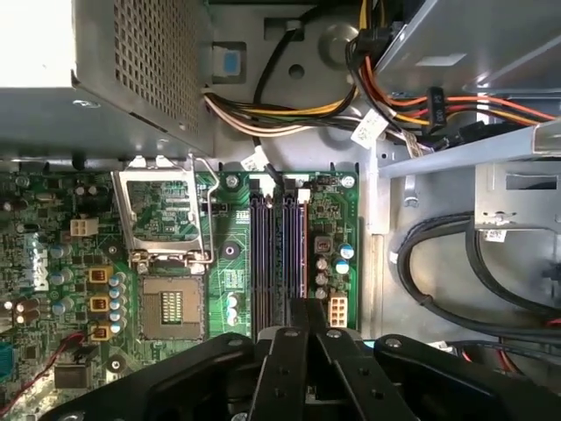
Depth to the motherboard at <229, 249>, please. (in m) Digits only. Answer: 0.219
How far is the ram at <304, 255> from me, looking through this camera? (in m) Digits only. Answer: 0.204
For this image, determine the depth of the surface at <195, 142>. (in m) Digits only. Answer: 0.179
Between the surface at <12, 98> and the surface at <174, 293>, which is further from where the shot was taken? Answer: surface at <174, 293>
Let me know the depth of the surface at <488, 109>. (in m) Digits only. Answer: 0.203
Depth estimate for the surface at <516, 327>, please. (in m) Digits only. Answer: 0.215
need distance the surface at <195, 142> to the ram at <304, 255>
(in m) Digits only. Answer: 0.088
